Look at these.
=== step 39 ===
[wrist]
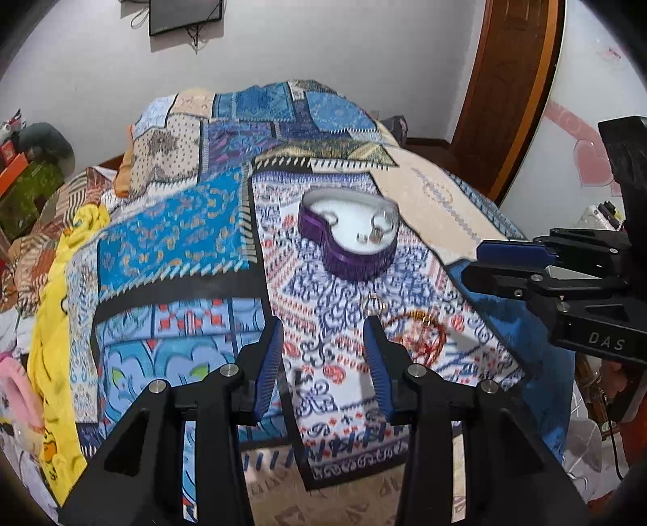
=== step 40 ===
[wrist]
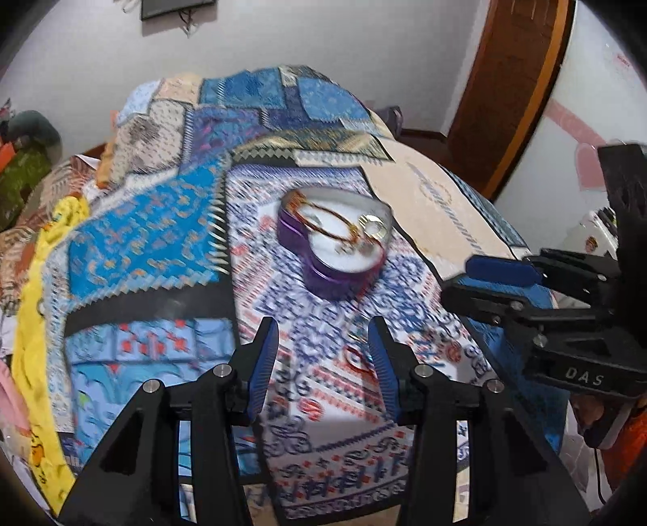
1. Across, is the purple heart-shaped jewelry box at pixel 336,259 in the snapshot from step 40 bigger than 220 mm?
No
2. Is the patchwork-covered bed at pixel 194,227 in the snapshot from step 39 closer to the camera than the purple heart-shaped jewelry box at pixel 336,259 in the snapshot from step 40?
No
